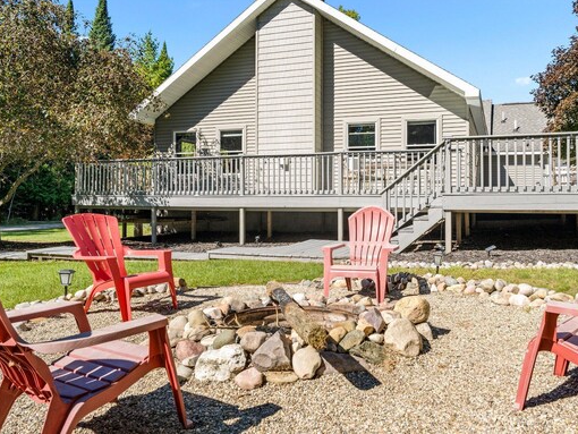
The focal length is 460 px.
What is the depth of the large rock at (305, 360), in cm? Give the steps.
Edges: (307, 345), (307, 379)
True span ≈ 24.3 cm
Apparent span = 379 - 345 = 34 px
Depth = focal length · true span / apparent span = 460 · 24.3 / 34 = 328.8 cm
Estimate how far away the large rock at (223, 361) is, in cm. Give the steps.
Edges: (193, 372), (247, 358)
True span ≈ 40.0 cm
Apparent span = √((247 - 193)² + (372 - 358)²) = 56 px
Depth = focal length · true span / apparent span = 460 · 40.0 / 56 = 328.6 cm
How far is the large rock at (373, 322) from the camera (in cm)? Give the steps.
Edges: (357, 323), (385, 323)
True span ≈ 24.1 cm
Apparent span = 385 - 357 = 28 px
Depth = focal length · true span / apparent span = 460 · 24.1 / 28 = 395.9 cm
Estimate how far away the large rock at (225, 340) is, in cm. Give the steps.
Edges: (212, 344), (236, 334)
True span ≈ 20.8 cm
Apparent span = √((236 - 212)² + (344 - 334)²) = 26 px
Depth = focal length · true span / apparent span = 460 · 20.8 / 26 = 368.0 cm
